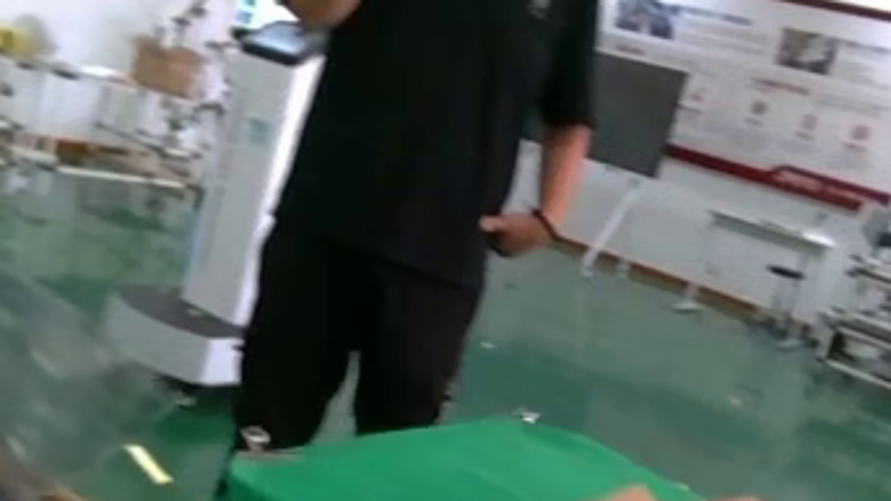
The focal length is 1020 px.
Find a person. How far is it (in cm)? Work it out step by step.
Location: (422, 102)
Opposite edges: (319, 74), (593, 104)
Span in the image = sqrt((593 - 319)**2 + (104 - 74)**2) = 276 px
Actual span ~ 48.2 cm
Depth = focal length * actual span / span in the image = 1020 * 48.2 / 276 = 178.1 cm
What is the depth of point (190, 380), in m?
2.97
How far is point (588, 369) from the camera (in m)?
5.22
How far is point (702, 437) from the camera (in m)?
4.62
